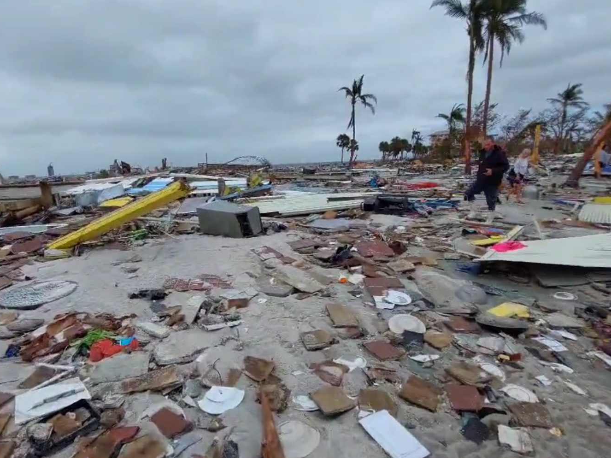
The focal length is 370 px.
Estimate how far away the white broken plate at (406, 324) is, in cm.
330.9
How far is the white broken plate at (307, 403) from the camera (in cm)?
233.0
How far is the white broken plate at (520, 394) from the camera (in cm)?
244.1
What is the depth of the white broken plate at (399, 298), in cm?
384.4
